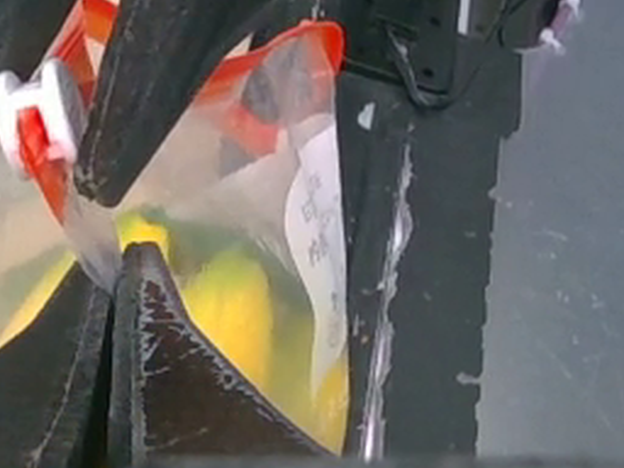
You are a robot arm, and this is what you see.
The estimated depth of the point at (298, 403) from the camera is 23.0 centimetres.
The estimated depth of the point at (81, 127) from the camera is 12.3 centimetres.
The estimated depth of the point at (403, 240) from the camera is 49.0 centimetres.
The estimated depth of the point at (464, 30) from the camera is 56.9 centimetres.
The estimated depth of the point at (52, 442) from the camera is 7.5 centimetres.
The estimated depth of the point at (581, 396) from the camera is 48.2 centimetres.
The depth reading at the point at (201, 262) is 20.4 centimetres.
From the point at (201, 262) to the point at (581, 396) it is 32.2 centimetres.
